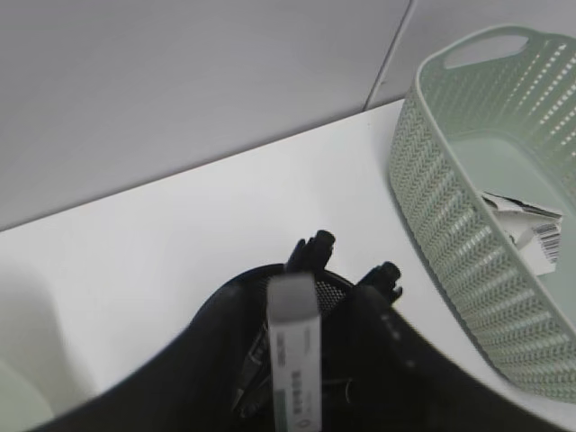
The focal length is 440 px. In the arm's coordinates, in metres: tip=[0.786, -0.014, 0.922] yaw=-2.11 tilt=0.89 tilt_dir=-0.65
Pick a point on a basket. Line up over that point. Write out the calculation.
Basket: pixel (489, 125)
Where the gripper would land: (272, 357)
Error right in the picture ≈ 0.176 m
Error up in the picture ≈ 0.195 m
Picture right, in the arm's axes = (cos(yaw), sin(yaw)) = (cos(-2.11), sin(-2.11)) = (-0.513, -0.858)
Picture up, in the arm's axes = (-sin(yaw), cos(yaw)) = (0.858, -0.513)
Move = error right · picture right + error up · picture up = 0.176 · (-0.513, -0.858) + 0.195 · (0.858, -0.513) = (0.077, -0.251) m
Goal = tip + move = (0.786, -0.014) + (0.077, -0.251) = (0.863, -0.265) m
Distance to move = √(0.077² + (-0.251)²) = 0.263 m
Lined up already (within 0.02 m)? 0.263 ≥ 0.02, so no
